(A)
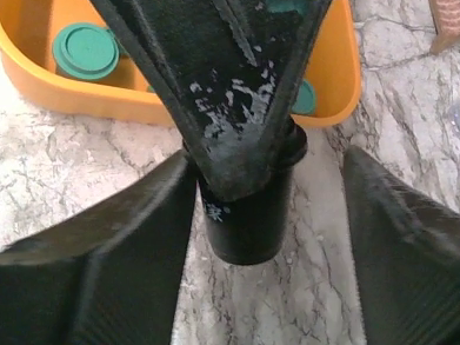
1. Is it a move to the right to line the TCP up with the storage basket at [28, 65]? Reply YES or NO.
NO
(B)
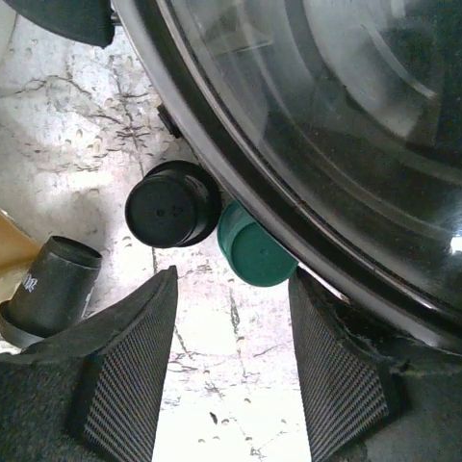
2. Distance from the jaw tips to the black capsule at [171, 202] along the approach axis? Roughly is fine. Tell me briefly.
10 mm more.
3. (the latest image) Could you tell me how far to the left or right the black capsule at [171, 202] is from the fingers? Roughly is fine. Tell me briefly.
Just about 17 mm left.
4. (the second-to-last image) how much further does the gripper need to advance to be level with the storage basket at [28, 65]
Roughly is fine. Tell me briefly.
77 mm or so.
